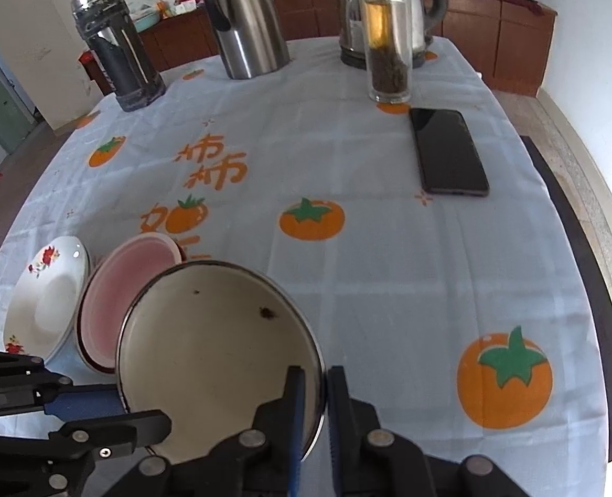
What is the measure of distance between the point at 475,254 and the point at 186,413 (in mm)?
261

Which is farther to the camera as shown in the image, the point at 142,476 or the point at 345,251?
the point at 345,251

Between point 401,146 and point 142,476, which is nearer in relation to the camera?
point 142,476

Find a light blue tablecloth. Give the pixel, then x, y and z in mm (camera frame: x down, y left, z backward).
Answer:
(426, 294), at (36, -99, -251)

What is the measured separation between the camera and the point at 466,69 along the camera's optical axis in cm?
48.0

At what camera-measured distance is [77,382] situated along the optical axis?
0.257 metres

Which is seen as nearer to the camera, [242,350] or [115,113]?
[242,350]

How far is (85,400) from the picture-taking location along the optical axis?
0.384 feet

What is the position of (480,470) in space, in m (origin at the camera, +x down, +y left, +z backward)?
(0.051, -0.042, -0.054)

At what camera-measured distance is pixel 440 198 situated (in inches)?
12.08

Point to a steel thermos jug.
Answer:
(245, 16)

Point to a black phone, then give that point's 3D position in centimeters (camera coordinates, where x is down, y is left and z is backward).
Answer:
(449,152), at (-11.6, -16.4, -33.5)

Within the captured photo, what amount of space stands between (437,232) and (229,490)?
0.277 m

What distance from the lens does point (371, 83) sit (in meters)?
0.423

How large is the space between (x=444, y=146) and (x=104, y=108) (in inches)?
33.30

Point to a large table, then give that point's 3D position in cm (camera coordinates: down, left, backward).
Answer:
[373, 262], at (1.2, -5.9, -27.6)

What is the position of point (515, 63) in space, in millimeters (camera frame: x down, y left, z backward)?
(-1388, -1446, -1640)

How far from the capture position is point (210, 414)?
0.459 ft

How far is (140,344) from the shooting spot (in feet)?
0.464

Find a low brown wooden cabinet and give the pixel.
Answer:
(504, 32)

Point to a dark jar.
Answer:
[116,47]

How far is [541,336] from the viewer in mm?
208

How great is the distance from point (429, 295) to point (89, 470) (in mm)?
256
